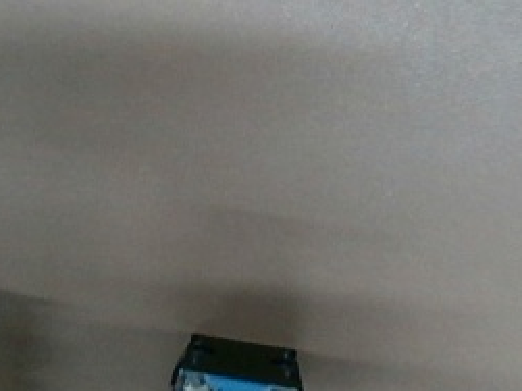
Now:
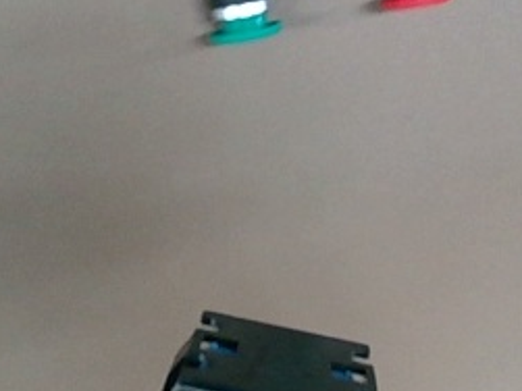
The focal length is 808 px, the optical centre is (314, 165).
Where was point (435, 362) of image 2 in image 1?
out of view
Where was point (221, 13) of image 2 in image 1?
out of view
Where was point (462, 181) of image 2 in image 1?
out of view
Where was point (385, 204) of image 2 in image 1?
out of view
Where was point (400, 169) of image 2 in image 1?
out of view
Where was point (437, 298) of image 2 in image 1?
out of view
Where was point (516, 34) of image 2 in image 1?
out of view
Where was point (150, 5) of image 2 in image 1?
out of view
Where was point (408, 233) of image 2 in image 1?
out of view
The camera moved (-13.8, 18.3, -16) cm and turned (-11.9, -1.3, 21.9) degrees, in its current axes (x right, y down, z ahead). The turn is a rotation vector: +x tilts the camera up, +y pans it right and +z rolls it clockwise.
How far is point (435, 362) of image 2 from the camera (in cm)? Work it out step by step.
Match in image 1: out of view, so can't triangulate
Depth by eye ≈ 50.7 cm
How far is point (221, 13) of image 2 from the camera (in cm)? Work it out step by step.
Match in image 1: out of view, so can't triangulate
Depth by eye ≈ 39.4 cm
